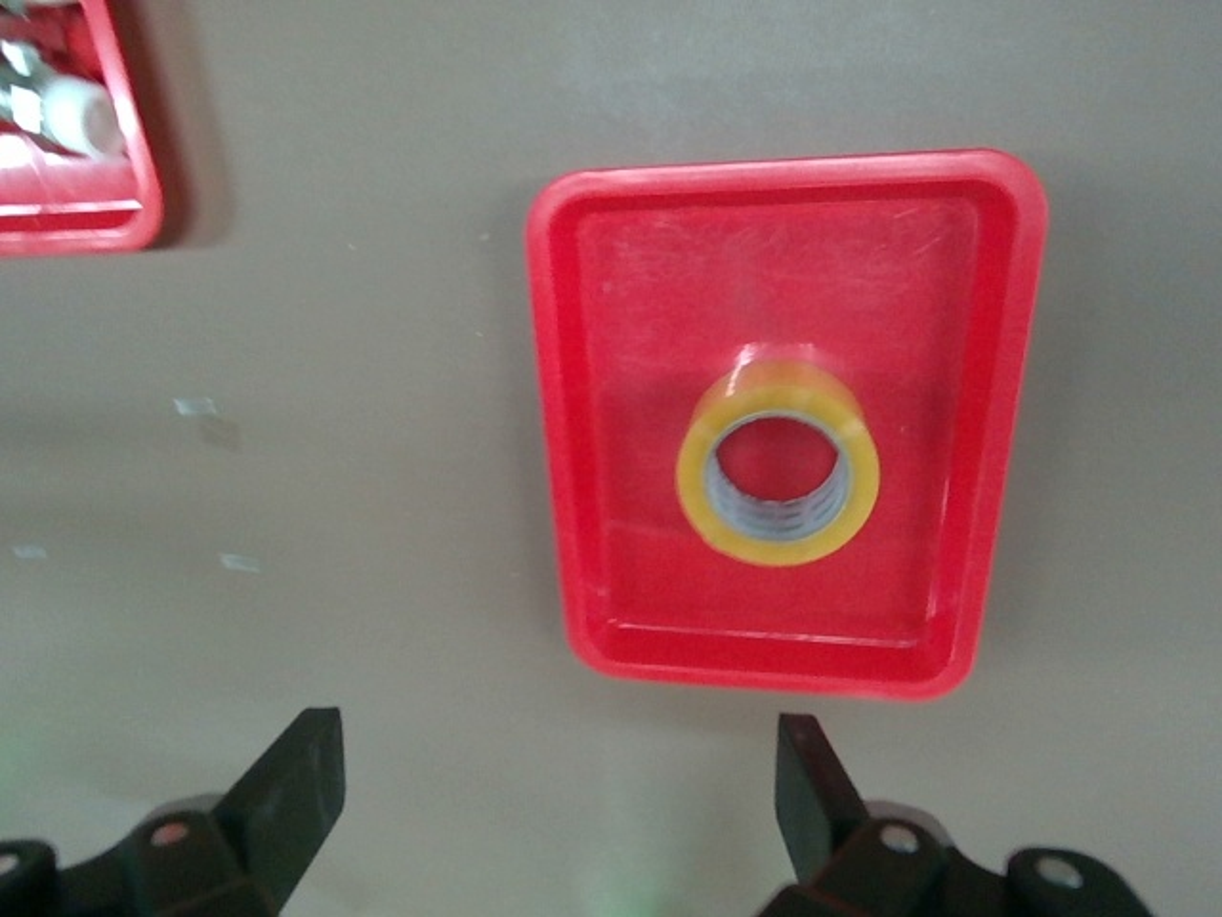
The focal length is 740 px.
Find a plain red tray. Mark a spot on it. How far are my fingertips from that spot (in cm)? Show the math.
Where the fingertips would meet: at (567, 730), depth ≈ 16.4 cm
Plain red tray: at (573, 478), depth ≈ 46.8 cm
Forward = object depth - fingertip depth = 46.8 - 16.4 = 30.4 cm
Right of the fingertips ≈ -1.6 cm
Down from the fingertips ≈ -4.9 cm
Distance = sqrt(forward^2 + right^2 + down^2) = sqrt(30.4^2 + (-1.6)^2 + (-4.9)^2) = 30.8 cm
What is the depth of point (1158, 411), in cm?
40.7
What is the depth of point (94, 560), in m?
0.613
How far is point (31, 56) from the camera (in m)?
0.416
